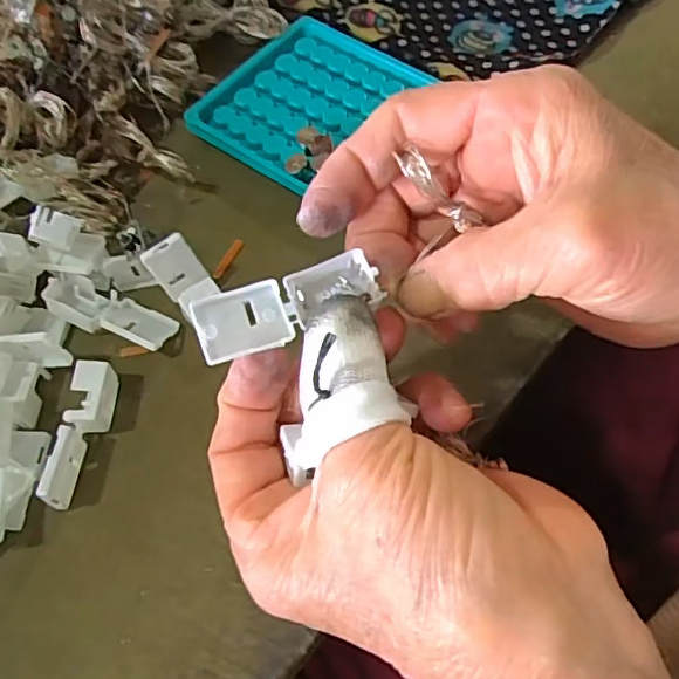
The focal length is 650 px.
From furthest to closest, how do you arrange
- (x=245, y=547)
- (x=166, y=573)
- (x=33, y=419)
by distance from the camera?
(x=33, y=419) → (x=166, y=573) → (x=245, y=547)

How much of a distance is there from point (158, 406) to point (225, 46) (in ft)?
0.707

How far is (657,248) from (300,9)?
274 mm

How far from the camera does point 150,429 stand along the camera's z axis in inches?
10.17

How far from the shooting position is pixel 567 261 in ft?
0.536

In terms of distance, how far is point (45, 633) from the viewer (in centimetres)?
22.2

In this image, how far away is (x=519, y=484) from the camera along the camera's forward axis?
17.3 centimetres

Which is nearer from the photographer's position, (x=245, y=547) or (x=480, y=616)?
(x=480, y=616)

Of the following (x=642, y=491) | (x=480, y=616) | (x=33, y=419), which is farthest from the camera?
(x=642, y=491)

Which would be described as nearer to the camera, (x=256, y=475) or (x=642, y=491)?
(x=256, y=475)

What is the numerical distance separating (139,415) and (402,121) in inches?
6.05

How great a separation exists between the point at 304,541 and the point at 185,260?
147mm

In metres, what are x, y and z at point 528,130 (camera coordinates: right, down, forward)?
(0.051, -0.057, 0.177)

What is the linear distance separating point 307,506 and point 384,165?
0.334 ft

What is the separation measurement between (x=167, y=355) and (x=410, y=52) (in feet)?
0.660

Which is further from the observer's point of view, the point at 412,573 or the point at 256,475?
the point at 256,475

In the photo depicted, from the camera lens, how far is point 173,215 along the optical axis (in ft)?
1.015

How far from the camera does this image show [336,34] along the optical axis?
34.8 cm

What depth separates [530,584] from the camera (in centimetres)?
14.1

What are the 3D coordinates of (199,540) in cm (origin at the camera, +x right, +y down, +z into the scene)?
(-5.1, 7.3, 23.7)

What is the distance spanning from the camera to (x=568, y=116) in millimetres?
172

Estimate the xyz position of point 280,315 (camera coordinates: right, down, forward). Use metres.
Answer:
(-0.018, -0.007, 0.195)

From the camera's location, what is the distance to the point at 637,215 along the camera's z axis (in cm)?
16.3
